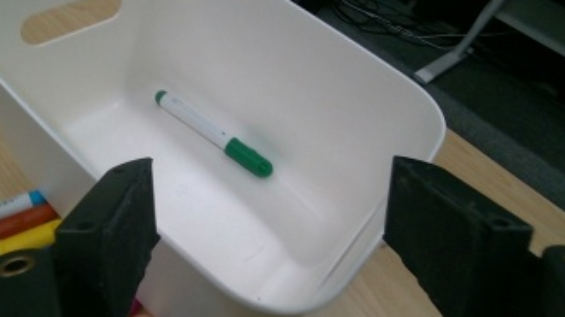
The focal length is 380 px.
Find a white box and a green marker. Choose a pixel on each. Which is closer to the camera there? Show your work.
White box: pixel (267, 243), depth ≈ 30.4 cm
Green marker: pixel (238, 150), depth ≈ 33.5 cm
Depths: 30.4 < 33.5
Closer to the camera: white box
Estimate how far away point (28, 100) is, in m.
0.289
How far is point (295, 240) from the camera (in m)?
0.311
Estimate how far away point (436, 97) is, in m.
1.650
